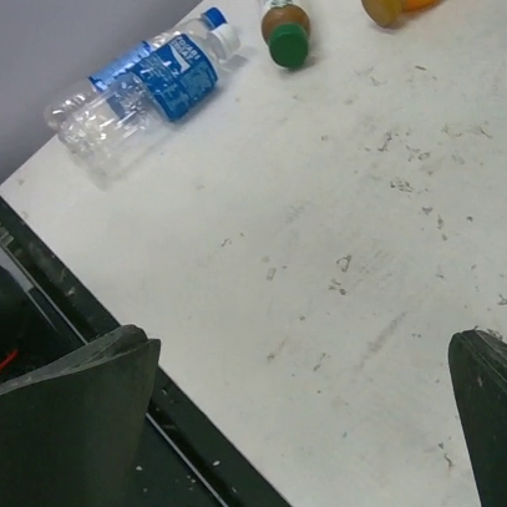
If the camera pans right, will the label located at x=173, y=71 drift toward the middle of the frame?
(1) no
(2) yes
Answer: 1
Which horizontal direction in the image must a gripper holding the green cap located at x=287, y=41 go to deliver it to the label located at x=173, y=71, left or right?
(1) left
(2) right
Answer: 1
